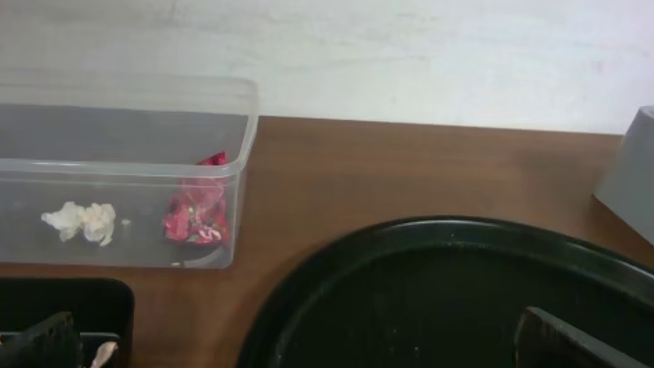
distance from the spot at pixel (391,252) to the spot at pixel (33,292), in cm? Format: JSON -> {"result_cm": 26.3}
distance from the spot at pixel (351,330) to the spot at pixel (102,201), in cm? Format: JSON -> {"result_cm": 19.1}
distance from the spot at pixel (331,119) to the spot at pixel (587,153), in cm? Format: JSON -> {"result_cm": 33.9}
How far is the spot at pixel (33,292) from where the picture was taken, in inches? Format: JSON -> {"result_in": 10.6}
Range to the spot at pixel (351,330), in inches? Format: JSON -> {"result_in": 12.2}
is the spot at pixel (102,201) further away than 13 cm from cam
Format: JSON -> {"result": true}
